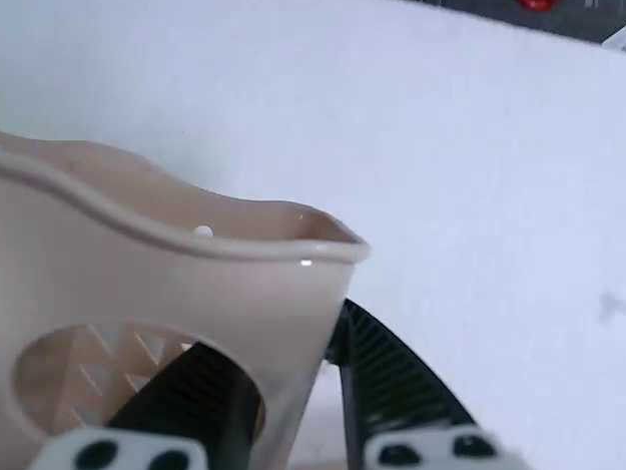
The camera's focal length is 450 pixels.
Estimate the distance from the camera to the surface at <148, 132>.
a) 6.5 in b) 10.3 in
b
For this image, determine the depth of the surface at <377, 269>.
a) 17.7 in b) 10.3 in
b
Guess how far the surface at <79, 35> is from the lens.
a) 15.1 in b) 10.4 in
b
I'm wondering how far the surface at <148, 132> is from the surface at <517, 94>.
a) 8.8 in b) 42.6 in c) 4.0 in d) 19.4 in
a
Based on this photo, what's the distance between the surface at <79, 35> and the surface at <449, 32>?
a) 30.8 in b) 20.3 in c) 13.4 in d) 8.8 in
d
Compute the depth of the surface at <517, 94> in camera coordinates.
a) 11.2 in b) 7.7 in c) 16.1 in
a
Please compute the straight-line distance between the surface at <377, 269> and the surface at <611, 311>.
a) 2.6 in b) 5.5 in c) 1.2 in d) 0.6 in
b
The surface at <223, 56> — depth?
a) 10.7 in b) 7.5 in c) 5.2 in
a
